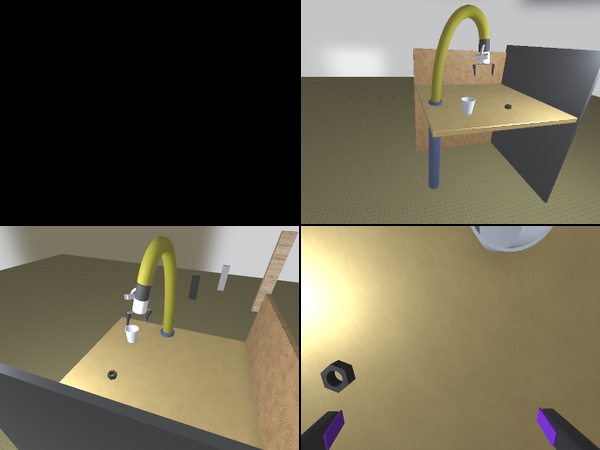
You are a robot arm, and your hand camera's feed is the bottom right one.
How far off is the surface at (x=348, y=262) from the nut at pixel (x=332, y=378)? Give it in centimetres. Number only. 17.1
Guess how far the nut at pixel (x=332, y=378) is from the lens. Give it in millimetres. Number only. 324
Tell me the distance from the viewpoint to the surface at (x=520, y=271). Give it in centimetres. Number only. 27.8
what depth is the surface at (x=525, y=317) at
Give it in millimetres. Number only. 290
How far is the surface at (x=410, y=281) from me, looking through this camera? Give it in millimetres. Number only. 292
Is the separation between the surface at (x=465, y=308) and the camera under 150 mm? No
